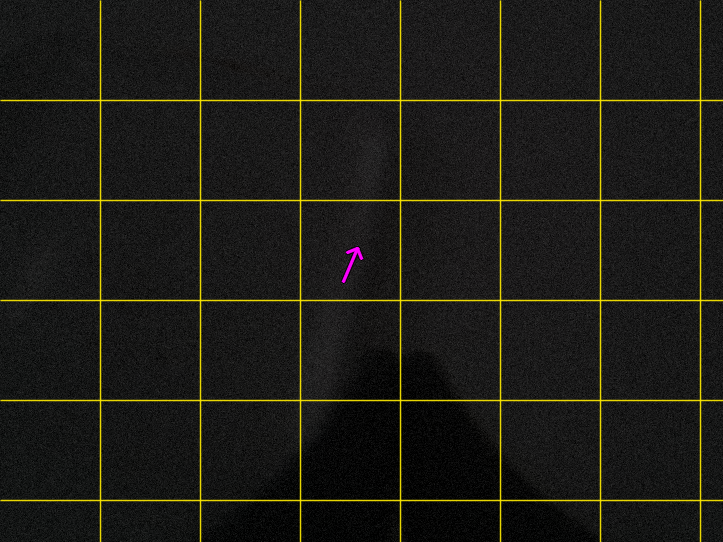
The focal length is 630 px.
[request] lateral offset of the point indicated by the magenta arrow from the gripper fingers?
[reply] 2 cm to the left.
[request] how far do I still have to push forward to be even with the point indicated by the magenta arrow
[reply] Around 17 cm to go.
